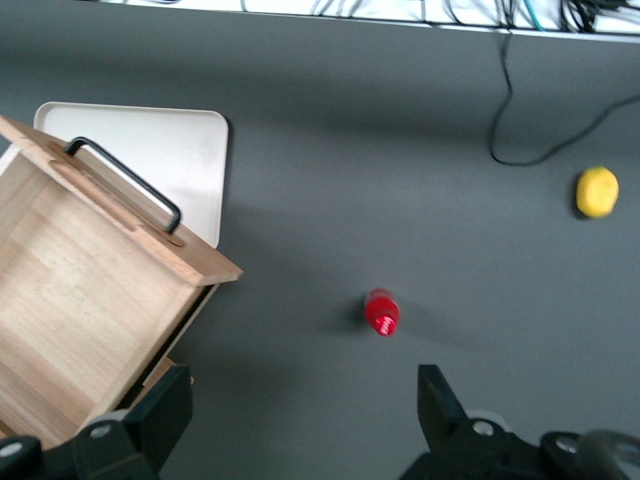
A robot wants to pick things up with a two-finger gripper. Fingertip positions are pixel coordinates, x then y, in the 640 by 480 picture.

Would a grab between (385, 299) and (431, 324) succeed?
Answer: No

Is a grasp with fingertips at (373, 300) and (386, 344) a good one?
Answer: Yes

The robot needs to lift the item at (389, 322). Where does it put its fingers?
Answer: [[362, 315], [405, 319]]

